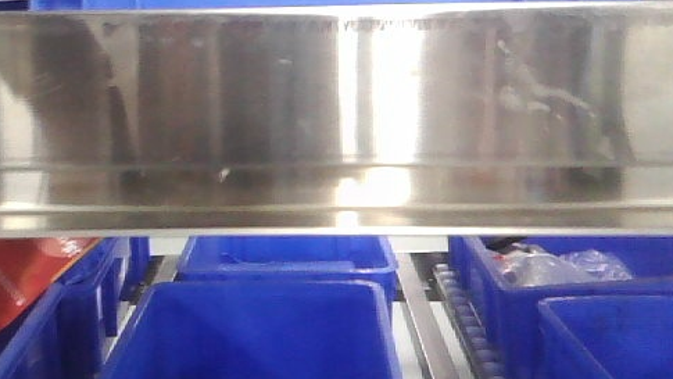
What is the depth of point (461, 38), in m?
0.28
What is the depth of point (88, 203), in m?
0.34
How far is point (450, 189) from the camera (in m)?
0.33
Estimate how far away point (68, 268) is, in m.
0.95
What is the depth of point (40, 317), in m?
0.85
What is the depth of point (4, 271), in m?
0.89
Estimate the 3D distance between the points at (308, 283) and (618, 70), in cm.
70.4
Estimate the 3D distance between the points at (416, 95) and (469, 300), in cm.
101.5
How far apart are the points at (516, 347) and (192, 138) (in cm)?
79.5
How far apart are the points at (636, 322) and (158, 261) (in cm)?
89.6
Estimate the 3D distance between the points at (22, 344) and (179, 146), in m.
0.58
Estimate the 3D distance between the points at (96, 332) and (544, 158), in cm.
82.4
